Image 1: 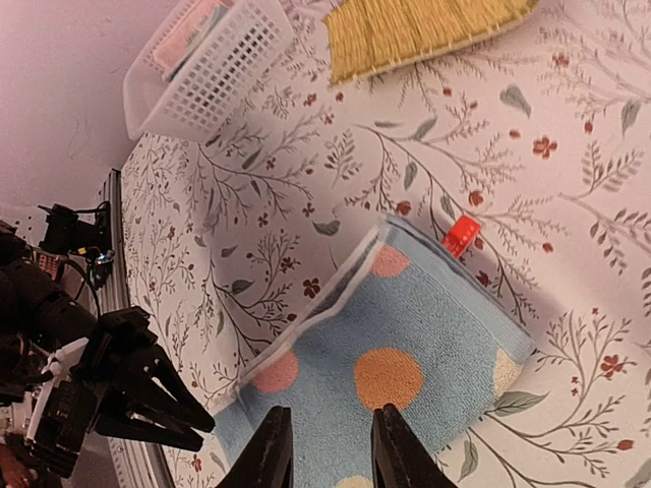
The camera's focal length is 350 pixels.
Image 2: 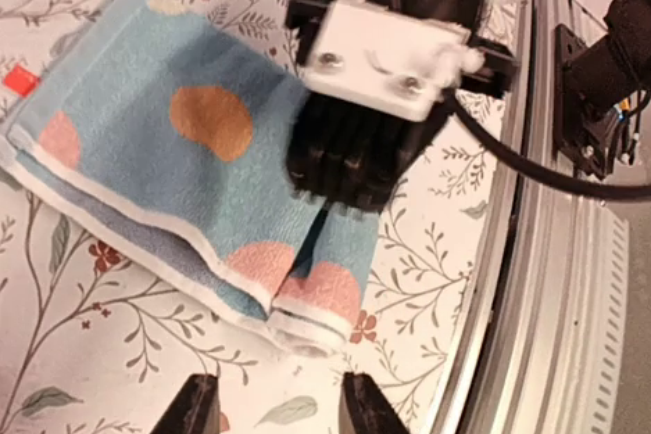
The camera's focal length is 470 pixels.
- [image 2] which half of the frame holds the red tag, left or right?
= left
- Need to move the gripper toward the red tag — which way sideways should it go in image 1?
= right
